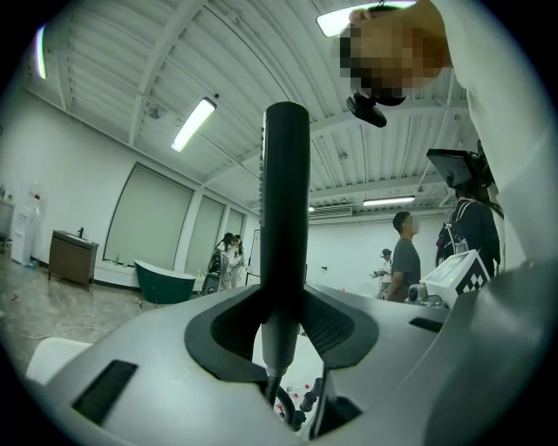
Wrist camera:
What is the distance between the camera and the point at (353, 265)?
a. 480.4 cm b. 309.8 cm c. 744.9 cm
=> a
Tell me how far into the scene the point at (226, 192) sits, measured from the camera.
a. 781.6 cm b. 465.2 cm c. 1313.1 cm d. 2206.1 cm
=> b
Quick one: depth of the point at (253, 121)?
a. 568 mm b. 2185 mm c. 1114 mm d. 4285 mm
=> b
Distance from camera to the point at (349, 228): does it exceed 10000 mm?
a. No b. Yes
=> a
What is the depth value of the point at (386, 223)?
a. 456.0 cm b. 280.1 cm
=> a
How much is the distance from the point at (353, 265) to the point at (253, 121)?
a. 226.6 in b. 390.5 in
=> a
